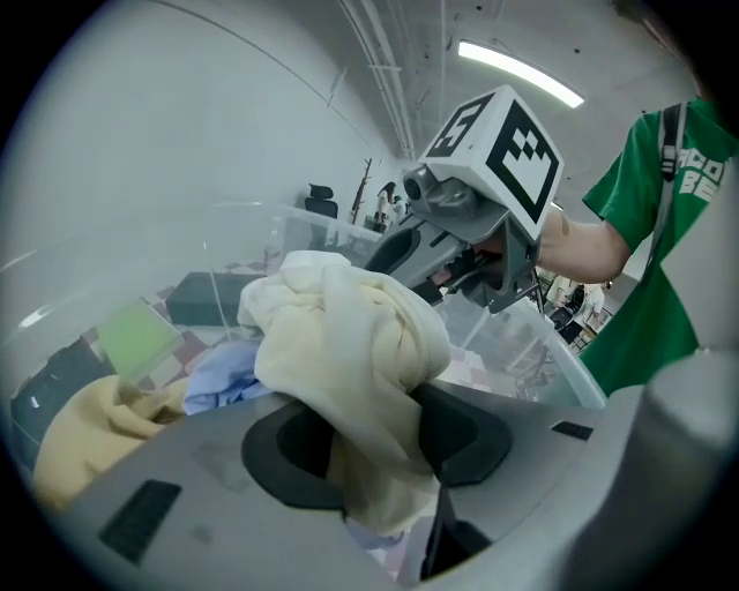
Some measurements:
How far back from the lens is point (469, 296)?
Around 14.5cm.
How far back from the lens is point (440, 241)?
Around 10.4cm.
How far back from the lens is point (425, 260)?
Around 10.5cm.
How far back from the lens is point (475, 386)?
Around 42.1cm.
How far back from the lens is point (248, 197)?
Around 119.5cm.
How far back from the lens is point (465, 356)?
Around 53.0cm.
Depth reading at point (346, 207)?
Around 297.9cm.
